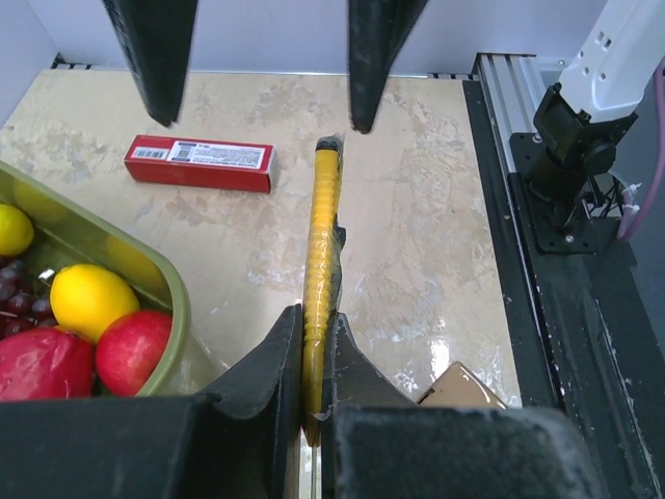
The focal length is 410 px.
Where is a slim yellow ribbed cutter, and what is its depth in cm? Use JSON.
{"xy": [322, 267], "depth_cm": 14.2}
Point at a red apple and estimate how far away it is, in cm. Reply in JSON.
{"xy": [132, 345], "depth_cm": 32.4}
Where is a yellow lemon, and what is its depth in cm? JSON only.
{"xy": [90, 296], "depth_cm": 35.4}
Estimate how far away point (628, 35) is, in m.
0.331
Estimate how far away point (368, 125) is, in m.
0.141
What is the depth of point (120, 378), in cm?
31.9
